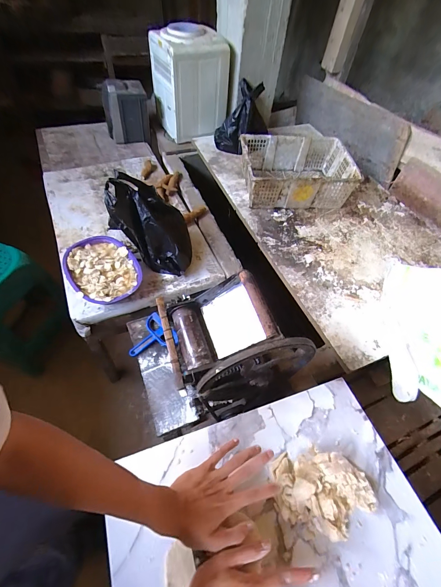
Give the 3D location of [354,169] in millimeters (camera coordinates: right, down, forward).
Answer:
(594, -551, 1274)

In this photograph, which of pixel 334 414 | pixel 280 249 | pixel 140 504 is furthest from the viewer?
pixel 280 249

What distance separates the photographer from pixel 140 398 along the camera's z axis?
1.35 meters

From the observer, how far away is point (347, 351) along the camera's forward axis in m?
0.89

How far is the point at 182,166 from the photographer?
59.14 inches

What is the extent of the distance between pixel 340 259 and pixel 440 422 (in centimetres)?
64.5

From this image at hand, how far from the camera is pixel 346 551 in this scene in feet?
1.46

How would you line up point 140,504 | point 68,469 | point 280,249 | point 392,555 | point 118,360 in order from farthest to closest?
point 118,360
point 280,249
point 392,555
point 140,504
point 68,469

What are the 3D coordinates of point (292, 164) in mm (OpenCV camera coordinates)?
(376, -671, 1498)

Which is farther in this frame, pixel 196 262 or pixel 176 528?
pixel 196 262

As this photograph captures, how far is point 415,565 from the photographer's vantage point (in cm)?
43.8

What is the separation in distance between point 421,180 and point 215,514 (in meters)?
1.52

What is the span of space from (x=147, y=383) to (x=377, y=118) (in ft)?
5.02

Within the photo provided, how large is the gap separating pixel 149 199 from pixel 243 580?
94.0 cm

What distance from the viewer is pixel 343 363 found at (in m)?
0.88

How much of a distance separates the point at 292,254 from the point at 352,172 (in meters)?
0.50

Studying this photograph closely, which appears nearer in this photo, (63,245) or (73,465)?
(73,465)

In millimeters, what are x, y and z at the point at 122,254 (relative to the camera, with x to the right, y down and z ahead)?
(-344, -137, 1013)

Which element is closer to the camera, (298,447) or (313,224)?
(298,447)

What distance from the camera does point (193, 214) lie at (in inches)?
49.98

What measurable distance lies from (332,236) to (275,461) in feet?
3.19

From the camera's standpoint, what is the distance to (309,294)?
102.2 centimetres

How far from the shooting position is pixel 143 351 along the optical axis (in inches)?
33.59
